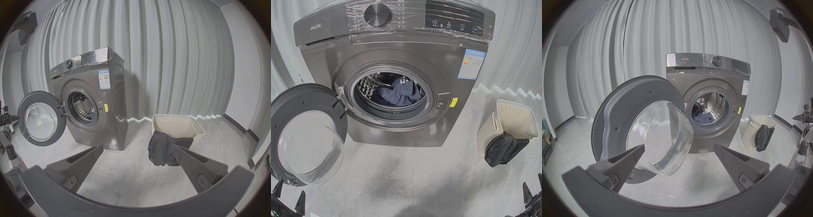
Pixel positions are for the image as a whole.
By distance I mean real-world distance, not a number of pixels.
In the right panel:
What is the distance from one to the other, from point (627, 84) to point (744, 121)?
69.61 inches

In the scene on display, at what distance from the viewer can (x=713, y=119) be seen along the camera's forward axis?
2.120 feet

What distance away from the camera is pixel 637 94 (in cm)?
16.6

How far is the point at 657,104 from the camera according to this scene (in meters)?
0.238

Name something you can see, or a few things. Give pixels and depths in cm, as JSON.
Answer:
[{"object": "door", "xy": [627, 104], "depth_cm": 14.7}]

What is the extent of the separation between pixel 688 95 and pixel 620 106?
38.2 cm

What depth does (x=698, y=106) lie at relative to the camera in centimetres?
76.2

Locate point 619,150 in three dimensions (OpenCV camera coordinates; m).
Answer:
(-0.143, 0.105, 0.133)

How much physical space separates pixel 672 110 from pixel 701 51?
926 mm

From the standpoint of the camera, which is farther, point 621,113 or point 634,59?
point 634,59

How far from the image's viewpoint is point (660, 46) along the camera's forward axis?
758 millimetres

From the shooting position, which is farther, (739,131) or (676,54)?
(739,131)

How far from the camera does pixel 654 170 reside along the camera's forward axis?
0.532 ft

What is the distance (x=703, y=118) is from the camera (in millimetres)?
671

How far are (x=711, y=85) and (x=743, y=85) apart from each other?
0.255 meters

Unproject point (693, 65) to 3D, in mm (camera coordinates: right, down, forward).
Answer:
(89, -239, 366)

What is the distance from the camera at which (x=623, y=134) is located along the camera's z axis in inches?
5.70

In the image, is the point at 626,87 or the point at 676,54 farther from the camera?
the point at 676,54
